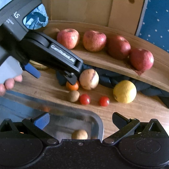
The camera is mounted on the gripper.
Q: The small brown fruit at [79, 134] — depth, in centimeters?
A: About 15.4 centimeters.
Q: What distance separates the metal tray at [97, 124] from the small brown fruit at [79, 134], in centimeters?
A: approx 4.4 centimeters
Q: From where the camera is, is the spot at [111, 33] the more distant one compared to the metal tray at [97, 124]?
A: yep
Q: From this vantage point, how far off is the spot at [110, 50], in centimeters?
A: The spot at [110, 50] sits about 24.7 centimeters away.
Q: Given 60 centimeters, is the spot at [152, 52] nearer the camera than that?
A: yep
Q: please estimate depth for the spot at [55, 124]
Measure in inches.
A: It's roughly 7.1 inches from the lens.
